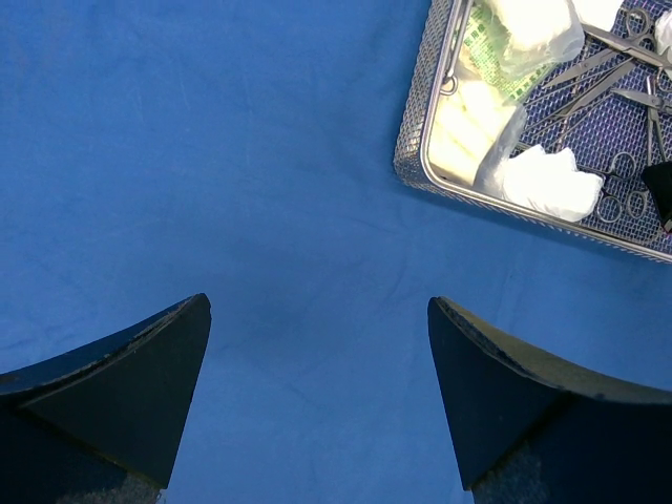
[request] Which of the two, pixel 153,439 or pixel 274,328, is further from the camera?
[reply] pixel 274,328
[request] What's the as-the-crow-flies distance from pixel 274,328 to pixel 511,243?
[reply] 239 mm
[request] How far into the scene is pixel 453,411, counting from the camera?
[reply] 121 mm
